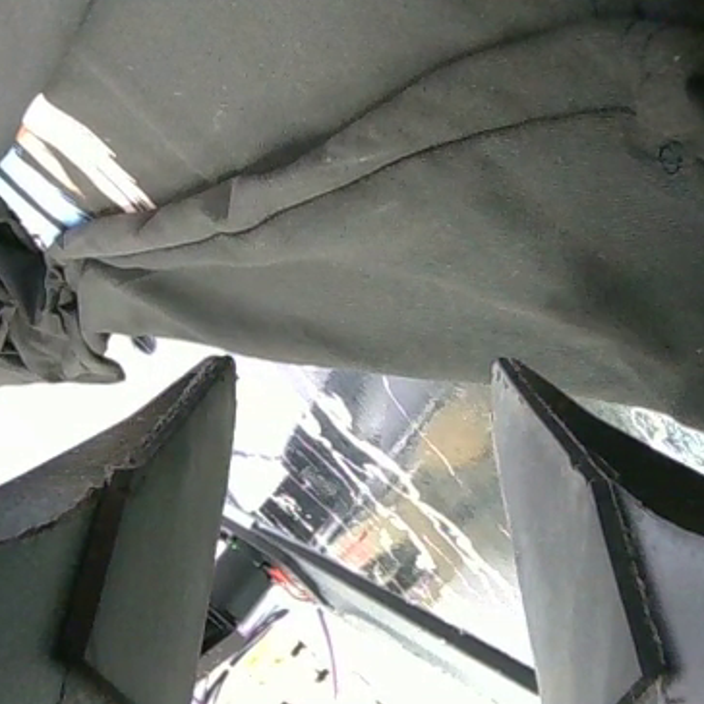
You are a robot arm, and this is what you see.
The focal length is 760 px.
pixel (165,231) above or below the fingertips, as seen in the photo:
Above.
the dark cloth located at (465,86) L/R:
Right.
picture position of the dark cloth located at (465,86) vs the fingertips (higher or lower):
Higher.
